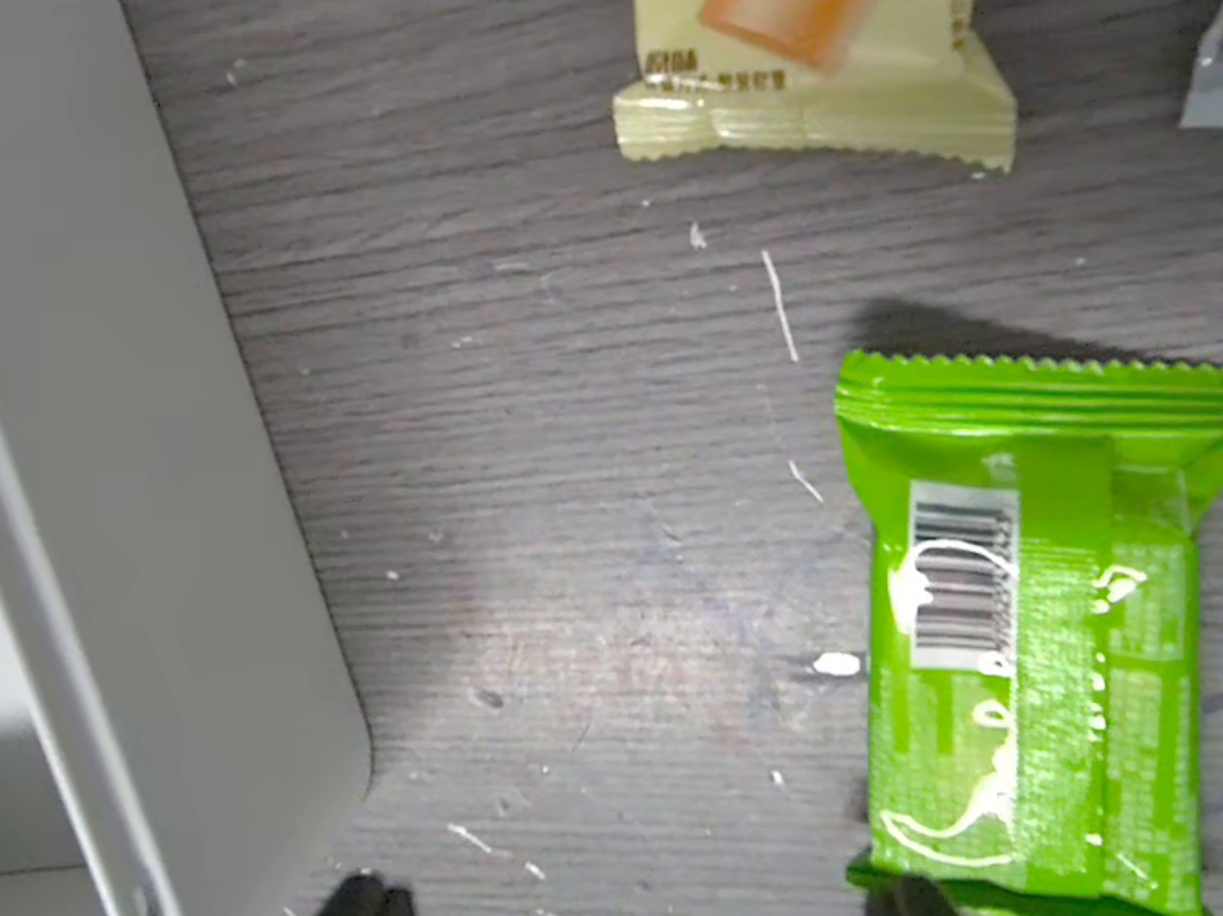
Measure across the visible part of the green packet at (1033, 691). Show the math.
Physical size ~ 7.9 cm
Edges: (1026, 915), (1044, 361)
Size in pixels = sqrt((1044 - 1026)**2 + (915 - 361)**2) = 554 px
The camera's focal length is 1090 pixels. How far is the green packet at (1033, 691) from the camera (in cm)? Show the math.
Depth = focal length * physical size / size in pixels = 1090 * 7.9 / 554 = 15.5 cm
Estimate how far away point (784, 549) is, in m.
0.176
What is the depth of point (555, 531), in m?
0.187
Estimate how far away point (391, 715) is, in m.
0.206
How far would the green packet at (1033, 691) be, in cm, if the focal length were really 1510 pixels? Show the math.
Depth = focal length * physical size / size in pixels = 1510 * 7.9 / 554 = 21.5 cm
